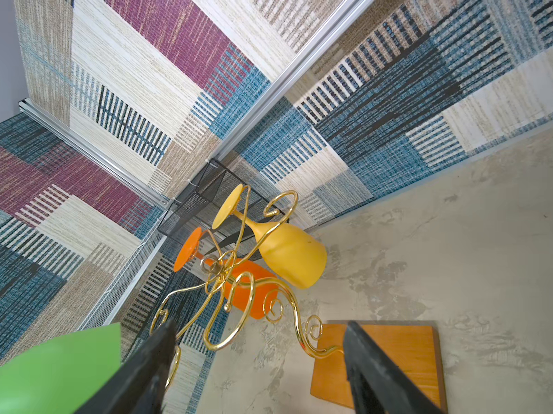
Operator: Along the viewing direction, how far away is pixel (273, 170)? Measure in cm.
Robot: About 69.8 cm from the camera.
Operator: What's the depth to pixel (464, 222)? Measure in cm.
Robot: 44.5 cm, roughly.
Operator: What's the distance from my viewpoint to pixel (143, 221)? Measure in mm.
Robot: 851 mm.
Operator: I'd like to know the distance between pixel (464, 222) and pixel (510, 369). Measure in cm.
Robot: I get 21.7 cm.
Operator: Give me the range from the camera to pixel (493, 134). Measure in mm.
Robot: Estimated at 500 mm.
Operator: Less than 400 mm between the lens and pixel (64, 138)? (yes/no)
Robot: no
